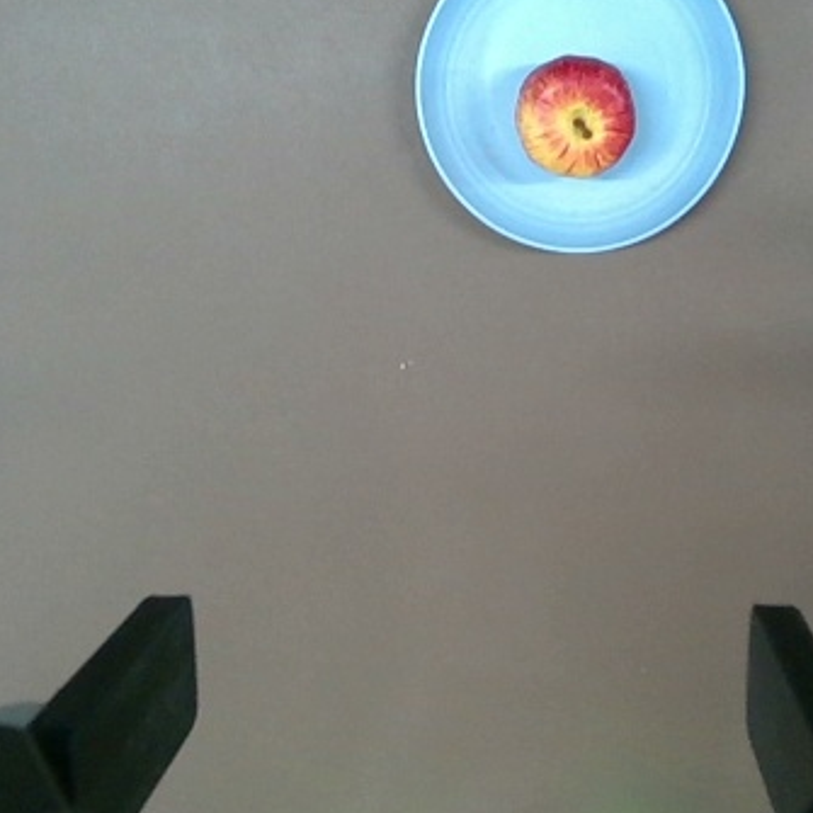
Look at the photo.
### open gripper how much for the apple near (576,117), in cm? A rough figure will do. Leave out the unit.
7

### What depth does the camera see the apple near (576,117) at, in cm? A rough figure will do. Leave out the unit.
53

